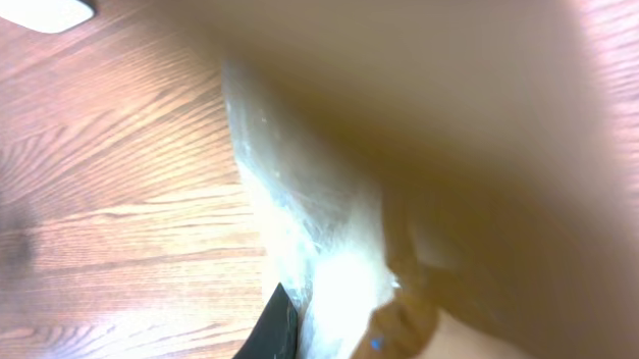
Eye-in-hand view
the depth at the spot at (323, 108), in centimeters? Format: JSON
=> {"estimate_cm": 31.3}
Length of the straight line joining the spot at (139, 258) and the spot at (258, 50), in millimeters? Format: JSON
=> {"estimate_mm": 306}
